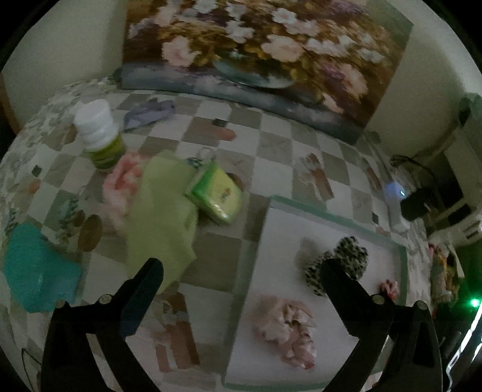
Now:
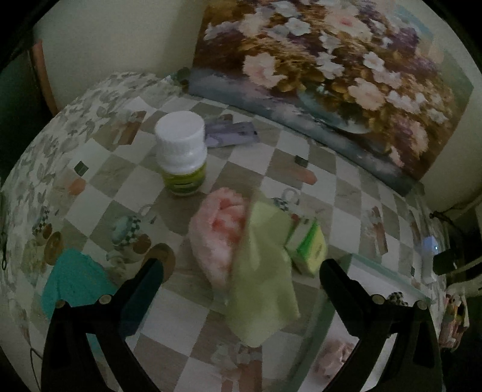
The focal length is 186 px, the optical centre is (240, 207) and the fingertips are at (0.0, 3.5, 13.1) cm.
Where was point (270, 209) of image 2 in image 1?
[171, 162]
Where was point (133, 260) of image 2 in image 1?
[73, 234]
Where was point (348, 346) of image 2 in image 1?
[290, 304]
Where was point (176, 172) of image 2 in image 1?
[93, 149]
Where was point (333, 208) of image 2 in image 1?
[256, 158]
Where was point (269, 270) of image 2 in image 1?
[161, 214]
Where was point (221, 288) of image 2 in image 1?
[123, 235]
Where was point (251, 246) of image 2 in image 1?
[144, 195]
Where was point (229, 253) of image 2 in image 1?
[127, 204]
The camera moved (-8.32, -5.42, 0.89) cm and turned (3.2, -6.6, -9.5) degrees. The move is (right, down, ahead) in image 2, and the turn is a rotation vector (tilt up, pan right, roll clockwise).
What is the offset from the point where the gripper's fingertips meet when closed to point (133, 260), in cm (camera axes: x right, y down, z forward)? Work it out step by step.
In image 1: (73, 234)
Lens distortion: too large to triangulate
Depth by eye ≈ 19.4 cm
Right of the camera ≈ -13.1 cm
Down from the camera ≈ 6.5 cm
Offset = (right, down, depth) − fingertips = (-13.1, 6.5, 19.4) − (0.0, 3.5, 13.1) = (-13.1, 3.0, 6.3) cm
If I closed now, would that point be between the fingertips? no
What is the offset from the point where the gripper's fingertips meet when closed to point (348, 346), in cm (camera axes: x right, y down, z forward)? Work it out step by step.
In image 1: (290, 304)
Lens distortion: too large to triangulate
Depth by eye ≈ 15.7 cm
Right of the camera ≈ 13.8 cm
Down from the camera ≈ 17.8 cm
Offset = (right, down, depth) − fingertips = (13.8, 17.8, 15.7) − (0.0, 3.5, 13.1) = (13.8, 14.3, 2.6) cm
If I closed now, would that point be between the fingertips? no
